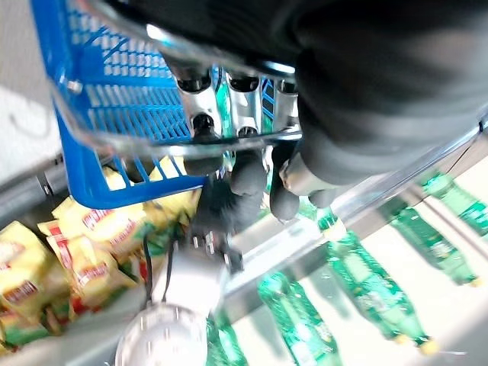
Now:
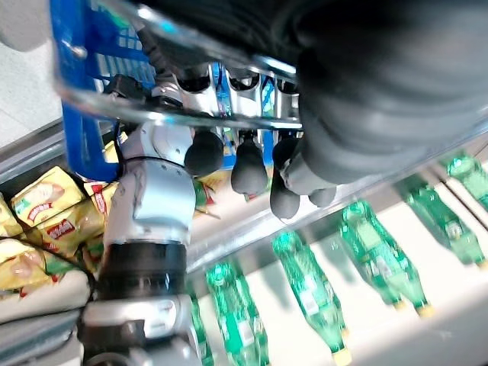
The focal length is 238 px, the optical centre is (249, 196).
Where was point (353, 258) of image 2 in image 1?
[345, 289]
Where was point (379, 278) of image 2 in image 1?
[374, 310]
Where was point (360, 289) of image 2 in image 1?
[356, 323]
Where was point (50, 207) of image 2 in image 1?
[8, 267]
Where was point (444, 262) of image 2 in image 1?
[437, 283]
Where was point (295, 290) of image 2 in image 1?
[287, 342]
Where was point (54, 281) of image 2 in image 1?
[13, 351]
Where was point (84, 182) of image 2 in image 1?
[47, 236]
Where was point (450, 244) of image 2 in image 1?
[438, 263]
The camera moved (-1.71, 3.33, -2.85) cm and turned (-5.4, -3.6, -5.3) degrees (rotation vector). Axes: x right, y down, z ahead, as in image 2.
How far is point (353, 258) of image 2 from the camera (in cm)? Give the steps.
Same point in image 1: (345, 289)
Lens distortion: small
Without the rotation = (345, 289) rotated by (5.4, 3.6, 5.3) degrees = (351, 275)
Disparity in y = 275 - 258 = 17 px
Pixels from centre = 275 - 196 = 79 px
Depth = (focal length * move down - pixels from centre * move ahead) / disparity = (238 * 3.33 - 79 * (-2.85)) / 17 = (792.54 - (-225.15)) / 17 = 1017.69 / 17 = 59.9 cm
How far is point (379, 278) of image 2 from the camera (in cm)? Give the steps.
Same point in image 1: (374, 310)
Lens distortion: small
Without the rotation = (374, 310) rotated by (5.4, 3.6, 5.3) degrees = (378, 298)
Disparity in y = 298 - 278 = 20 px
Pixels from centre = 298 - 196 = 102 px
Depth = (focal length * move down - pixels from centre * move ahead) / disparity = (238 * 3.33 - 102 * (-2.85)) / 20 = (792.54 - (-290.7)) / 20 = 1083.24 / 20 = 54.2 cm
